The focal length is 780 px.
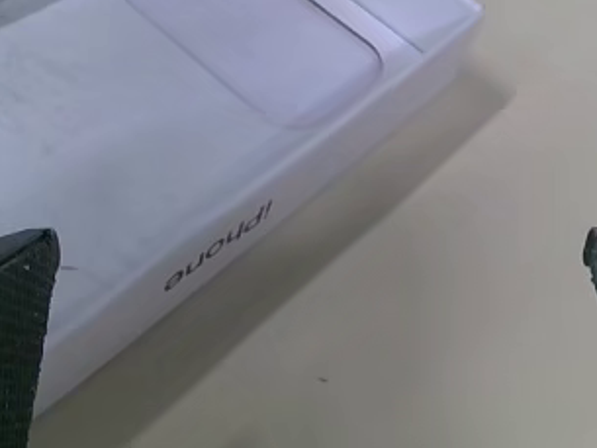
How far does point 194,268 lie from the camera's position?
0.16m

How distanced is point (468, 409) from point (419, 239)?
0.04 m

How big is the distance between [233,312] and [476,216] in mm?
69

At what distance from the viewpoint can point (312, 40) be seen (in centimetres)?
22.0

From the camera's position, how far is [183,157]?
0.622 ft

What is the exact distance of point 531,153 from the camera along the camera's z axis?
21.2 cm

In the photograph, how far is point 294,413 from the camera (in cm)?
15.9

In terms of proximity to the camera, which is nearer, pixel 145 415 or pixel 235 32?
pixel 145 415

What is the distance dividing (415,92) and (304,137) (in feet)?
0.10

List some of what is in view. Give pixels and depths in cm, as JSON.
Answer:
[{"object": "lid", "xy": [30, 124], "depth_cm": 18.5}]

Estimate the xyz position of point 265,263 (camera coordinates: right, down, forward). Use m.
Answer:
(-0.008, 0.009, 0.177)

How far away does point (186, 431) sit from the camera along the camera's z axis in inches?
5.99

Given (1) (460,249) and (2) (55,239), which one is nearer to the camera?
(2) (55,239)

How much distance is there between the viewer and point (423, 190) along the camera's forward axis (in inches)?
7.84

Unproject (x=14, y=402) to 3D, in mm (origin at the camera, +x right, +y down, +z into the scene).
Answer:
(-31, 19, 83)

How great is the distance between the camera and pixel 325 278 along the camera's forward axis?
17.9 cm

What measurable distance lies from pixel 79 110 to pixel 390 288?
3.47 inches

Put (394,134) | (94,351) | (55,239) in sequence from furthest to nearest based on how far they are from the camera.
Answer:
1. (394,134)
2. (94,351)
3. (55,239)
